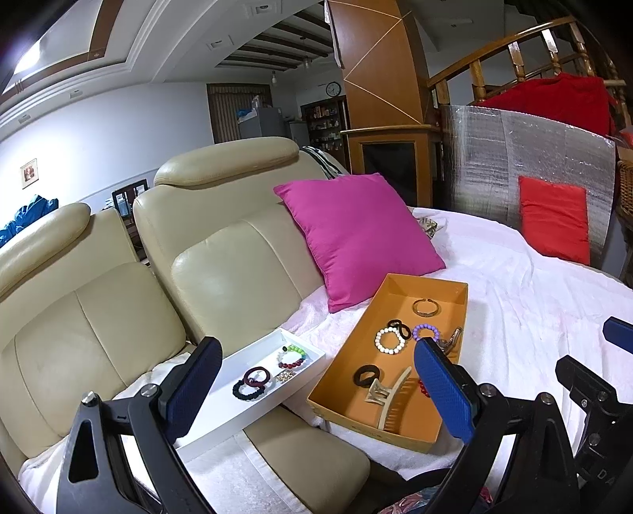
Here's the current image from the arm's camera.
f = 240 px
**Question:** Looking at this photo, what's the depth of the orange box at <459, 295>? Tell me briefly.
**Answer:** Around 0.477m.

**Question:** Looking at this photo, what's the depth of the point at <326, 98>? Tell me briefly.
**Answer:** Around 4.338m.

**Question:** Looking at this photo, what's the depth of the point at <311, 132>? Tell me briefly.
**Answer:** Around 4.992m.

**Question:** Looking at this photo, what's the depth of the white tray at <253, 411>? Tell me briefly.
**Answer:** Around 0.326m.

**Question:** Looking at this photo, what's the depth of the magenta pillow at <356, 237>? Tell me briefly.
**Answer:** Around 0.567m.

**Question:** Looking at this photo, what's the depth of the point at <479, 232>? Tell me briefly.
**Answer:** Around 0.706m.

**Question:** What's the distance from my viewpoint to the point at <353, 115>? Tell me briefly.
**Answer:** About 1.000m from the camera.

